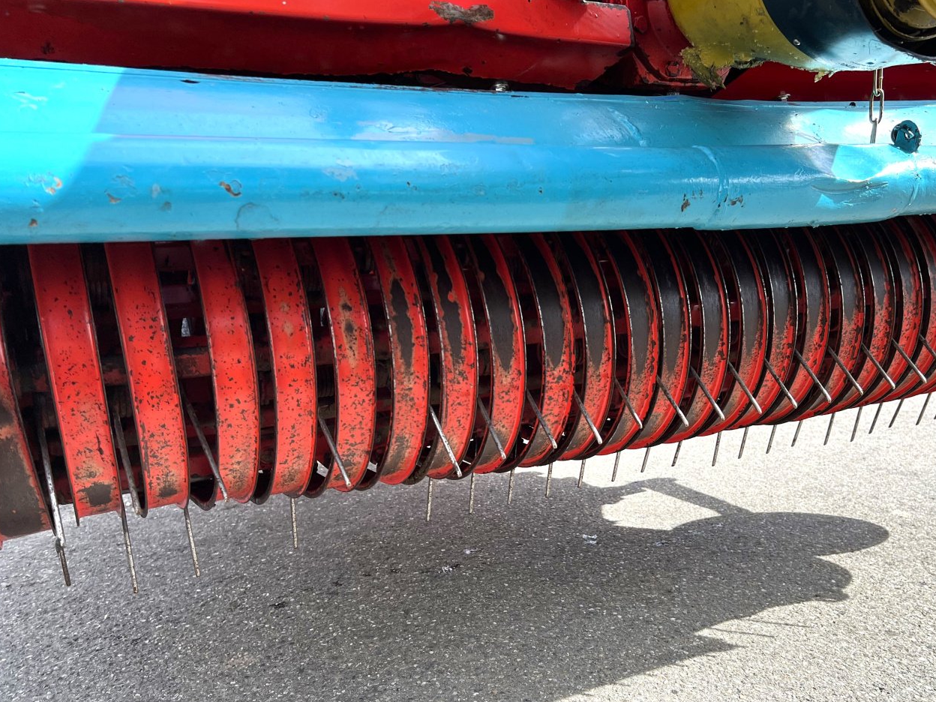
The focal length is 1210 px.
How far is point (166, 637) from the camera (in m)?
1.417
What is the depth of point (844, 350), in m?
1.305
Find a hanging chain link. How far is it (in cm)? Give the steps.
Position in the image: (877, 102)
Endpoints: (874, 142), (880, 70)
Size in pixels = sqrt((880 - 874)**2 + (142 - 70)**2) = 72 px
Physical size ~ 6.6 cm
Depth = focal length * physical size / size in pixels = 1210 * 6.6 / 72 = 110.9 cm
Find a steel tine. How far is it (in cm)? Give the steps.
Position in the image: (52, 496)
Endpoints: (37, 397), (68, 586)
Size in pixels = sqrt((68 - 37)**2 + (586 - 397)**2) = 192 px
Physical size ~ 15.4 cm
Depth = focal length * physical size / size in pixels = 1210 * 15.4 / 192 = 97.1 cm
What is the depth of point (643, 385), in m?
1.188
